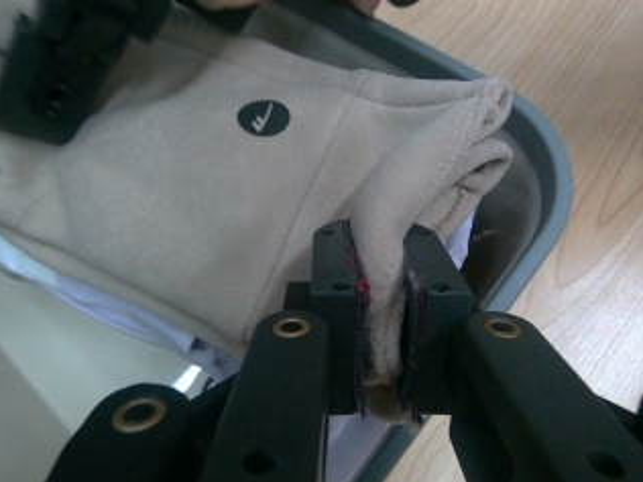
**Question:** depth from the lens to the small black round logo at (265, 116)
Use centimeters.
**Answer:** Maybe 13.2 cm.

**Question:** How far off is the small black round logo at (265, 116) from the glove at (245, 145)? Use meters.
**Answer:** approx 0.011 m

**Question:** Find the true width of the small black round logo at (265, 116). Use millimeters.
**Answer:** Just about 16 mm.

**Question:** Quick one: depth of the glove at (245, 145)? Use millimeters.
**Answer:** The depth is 128 mm.

